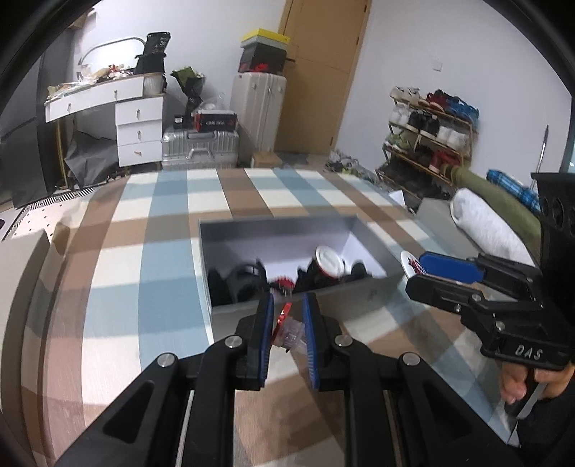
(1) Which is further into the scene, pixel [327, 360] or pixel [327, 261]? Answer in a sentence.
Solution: Pixel [327, 261], it's more distant.
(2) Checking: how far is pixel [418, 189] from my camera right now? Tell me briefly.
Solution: Estimated at 135cm.
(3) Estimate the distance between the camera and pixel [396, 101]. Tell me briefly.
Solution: 129cm.
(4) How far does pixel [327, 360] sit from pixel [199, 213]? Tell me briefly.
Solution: Best guess: 29cm.
